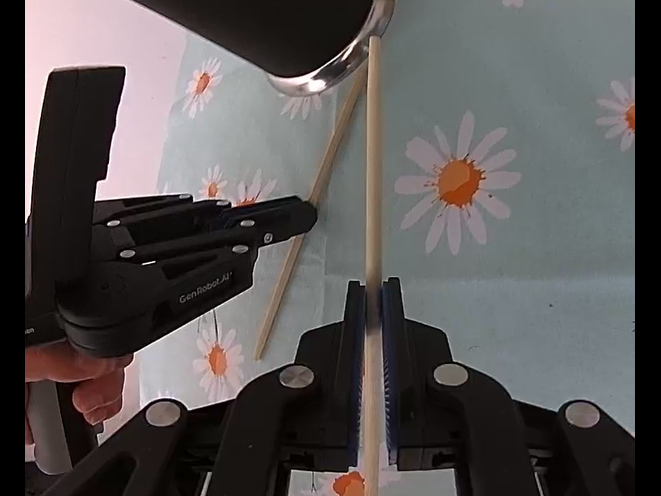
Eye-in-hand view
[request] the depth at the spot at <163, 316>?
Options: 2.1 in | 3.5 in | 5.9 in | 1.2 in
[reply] 5.9 in
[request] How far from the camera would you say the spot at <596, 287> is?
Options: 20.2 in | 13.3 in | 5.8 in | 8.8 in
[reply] 5.8 in
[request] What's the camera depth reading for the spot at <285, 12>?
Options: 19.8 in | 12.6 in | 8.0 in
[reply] 8.0 in
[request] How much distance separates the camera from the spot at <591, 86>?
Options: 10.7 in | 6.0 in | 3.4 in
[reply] 6.0 in
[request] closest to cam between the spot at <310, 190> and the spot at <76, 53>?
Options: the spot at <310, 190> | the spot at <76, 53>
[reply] the spot at <310, 190>
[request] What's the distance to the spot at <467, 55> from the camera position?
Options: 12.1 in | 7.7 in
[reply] 7.7 in
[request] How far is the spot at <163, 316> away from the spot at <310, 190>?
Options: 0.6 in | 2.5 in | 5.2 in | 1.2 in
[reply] 5.2 in
